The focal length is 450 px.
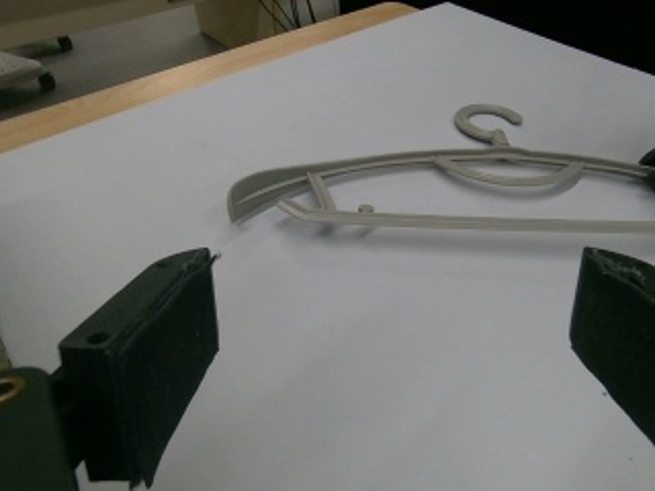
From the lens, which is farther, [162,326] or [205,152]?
[205,152]

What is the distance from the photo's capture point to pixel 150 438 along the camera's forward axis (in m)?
0.071

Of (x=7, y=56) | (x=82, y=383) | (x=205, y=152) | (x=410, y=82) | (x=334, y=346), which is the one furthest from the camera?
(x=7, y=56)

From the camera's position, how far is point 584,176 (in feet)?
1.138

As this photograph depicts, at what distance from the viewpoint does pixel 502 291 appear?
269 millimetres

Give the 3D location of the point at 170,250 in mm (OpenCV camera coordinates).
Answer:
(-102, 3, 294)

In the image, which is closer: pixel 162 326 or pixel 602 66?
pixel 162 326

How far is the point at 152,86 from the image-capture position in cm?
47.4

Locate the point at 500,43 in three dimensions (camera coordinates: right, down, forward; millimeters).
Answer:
(208, -242, 521)

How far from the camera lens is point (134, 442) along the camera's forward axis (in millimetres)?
66

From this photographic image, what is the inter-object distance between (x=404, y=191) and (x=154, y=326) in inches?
11.07

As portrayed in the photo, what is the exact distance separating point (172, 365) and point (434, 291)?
21.3 centimetres

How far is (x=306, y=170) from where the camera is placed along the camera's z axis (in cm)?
34.2

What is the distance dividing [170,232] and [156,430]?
25.0 cm

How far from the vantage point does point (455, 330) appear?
0.250 m

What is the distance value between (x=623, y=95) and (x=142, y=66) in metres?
1.745

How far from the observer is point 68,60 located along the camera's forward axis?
179.2cm

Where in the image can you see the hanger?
(406, 160)
